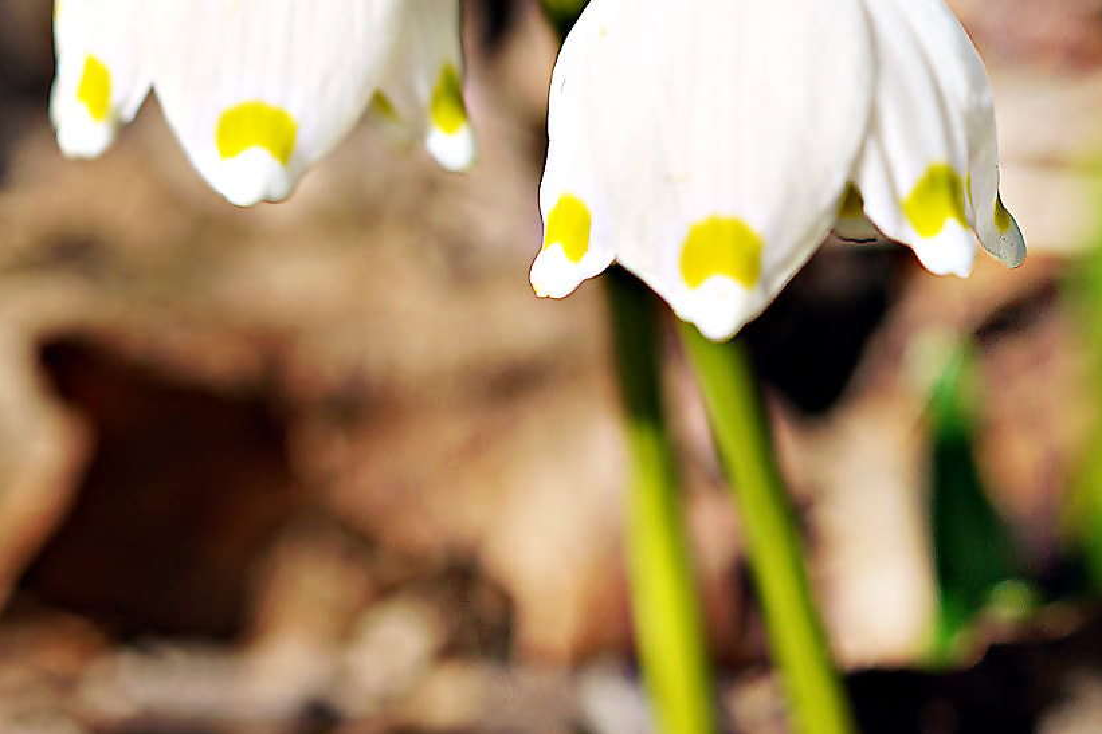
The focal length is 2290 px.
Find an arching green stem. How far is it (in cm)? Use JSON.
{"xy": [738, 411], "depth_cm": 13.9}
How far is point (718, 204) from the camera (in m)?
0.114
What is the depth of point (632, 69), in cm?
11.5
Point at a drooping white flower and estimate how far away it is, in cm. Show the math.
Position in the image: (764, 106)
Opposite edges: (545, 171), (971, 50)
Apparent span = sqrt((971 - 545)^2 + (171 - 50)^2) = 443 px
True span ≈ 2.2 cm
Distance = focal length * true span / apparent span = 2290 * 2.2 / 443 = 11.4 cm
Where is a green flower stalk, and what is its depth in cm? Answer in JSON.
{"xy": [738, 192], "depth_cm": 11.4}
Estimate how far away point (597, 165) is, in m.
0.115
